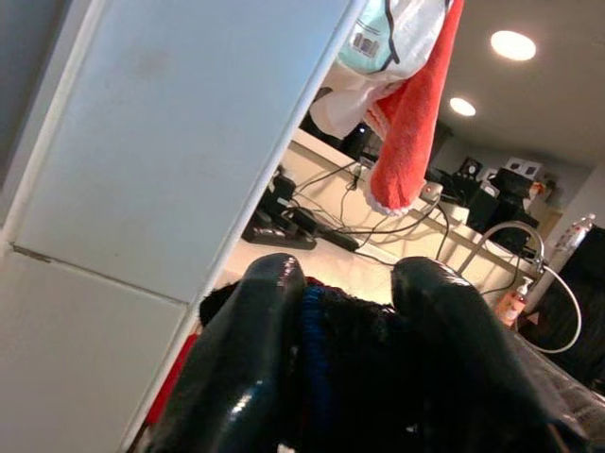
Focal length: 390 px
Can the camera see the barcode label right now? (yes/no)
yes
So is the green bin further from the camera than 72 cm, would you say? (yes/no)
no green bin in view
